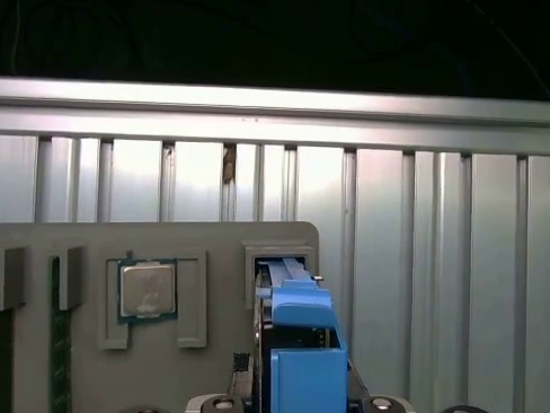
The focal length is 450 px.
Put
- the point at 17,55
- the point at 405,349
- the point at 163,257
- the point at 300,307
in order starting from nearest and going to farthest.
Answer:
the point at 300,307 → the point at 163,257 → the point at 405,349 → the point at 17,55

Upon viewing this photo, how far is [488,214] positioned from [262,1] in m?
0.97

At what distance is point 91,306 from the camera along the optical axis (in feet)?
0.89

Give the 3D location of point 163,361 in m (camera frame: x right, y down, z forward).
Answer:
(-0.069, 0.096, 0.274)

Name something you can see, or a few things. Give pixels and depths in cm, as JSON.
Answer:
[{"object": "processor chip", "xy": [148, 290], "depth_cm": 26.7}, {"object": "ribbed bench", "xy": [471, 263], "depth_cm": 30.1}, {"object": "grey parts tray", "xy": [206, 247], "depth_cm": 27.7}, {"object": "disk", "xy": [304, 369], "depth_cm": 11.8}]

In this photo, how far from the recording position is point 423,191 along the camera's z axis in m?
0.30

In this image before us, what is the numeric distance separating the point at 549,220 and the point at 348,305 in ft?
0.49

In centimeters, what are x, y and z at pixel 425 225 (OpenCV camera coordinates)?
(10.0, 1.2, 29.9)

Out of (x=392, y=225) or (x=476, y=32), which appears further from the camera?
(x=476, y=32)

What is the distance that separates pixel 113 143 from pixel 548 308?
0.31 m

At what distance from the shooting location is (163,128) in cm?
28.8

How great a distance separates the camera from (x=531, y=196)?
11.98 inches

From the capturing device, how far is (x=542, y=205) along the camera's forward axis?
12.00 inches

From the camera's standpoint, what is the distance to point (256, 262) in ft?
0.80

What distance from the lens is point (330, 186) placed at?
0.29 m

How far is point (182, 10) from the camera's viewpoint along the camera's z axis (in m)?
1.09

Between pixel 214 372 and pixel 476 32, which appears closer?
pixel 214 372

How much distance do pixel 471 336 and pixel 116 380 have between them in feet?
0.76
